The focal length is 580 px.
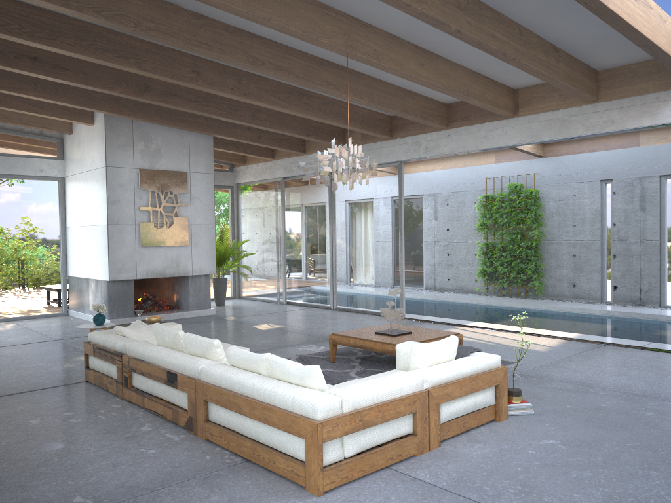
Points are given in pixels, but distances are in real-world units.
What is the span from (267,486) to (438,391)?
1.32 m

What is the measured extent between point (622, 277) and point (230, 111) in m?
8.08

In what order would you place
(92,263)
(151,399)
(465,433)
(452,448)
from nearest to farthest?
(452,448), (465,433), (151,399), (92,263)

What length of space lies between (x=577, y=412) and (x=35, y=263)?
988 cm

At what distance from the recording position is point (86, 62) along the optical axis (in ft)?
25.3

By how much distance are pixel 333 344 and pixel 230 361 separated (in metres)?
2.48

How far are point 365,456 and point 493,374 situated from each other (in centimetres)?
141

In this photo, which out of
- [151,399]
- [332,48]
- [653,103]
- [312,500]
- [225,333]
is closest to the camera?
[312,500]

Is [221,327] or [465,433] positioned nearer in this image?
[465,433]

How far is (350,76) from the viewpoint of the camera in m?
7.72

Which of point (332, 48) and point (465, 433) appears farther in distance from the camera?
point (332, 48)

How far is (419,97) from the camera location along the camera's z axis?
868 centimetres

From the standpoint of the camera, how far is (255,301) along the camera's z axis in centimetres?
1317

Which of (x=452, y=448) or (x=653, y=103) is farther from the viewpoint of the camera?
(x=653, y=103)

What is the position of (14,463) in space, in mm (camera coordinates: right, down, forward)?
(-2122, 1399, 3836)

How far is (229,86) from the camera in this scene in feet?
25.7

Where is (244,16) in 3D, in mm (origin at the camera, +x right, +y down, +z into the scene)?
(-839, -2155, 5332)

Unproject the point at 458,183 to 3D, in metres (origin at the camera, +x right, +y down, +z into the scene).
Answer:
(3.00, -1.66, 14.20)

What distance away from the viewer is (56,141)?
1112 centimetres

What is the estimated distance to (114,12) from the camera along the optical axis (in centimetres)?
560

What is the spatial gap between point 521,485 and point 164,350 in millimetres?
2978

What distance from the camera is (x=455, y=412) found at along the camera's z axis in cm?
414

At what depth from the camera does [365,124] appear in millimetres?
9595
